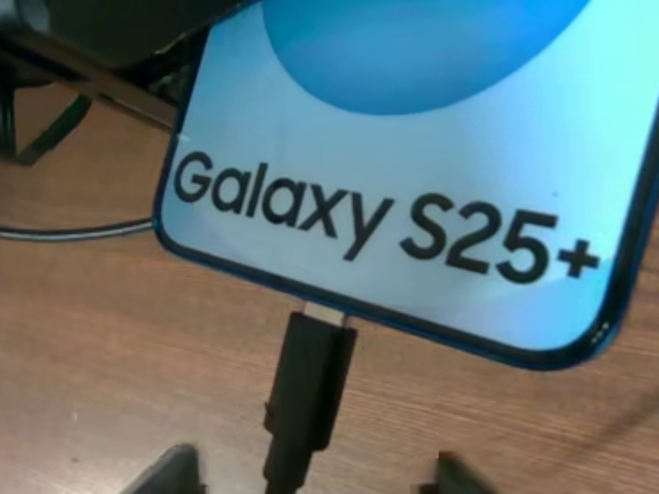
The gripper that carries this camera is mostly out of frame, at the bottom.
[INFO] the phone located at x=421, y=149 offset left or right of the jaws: right 0.014 m
